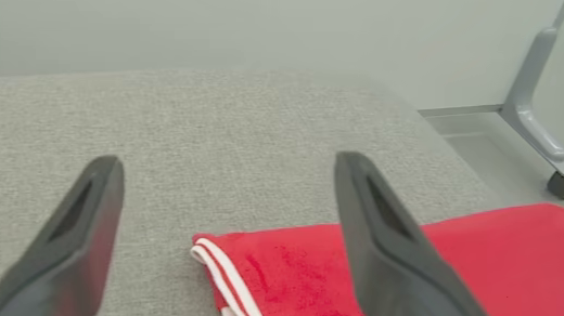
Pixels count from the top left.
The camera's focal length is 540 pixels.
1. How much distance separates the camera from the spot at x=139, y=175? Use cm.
33.4
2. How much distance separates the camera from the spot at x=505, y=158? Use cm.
108.9
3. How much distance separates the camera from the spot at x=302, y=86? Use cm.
47.2
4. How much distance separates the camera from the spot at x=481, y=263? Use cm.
29.7
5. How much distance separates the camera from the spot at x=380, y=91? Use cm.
49.5
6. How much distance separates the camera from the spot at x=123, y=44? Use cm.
73.7
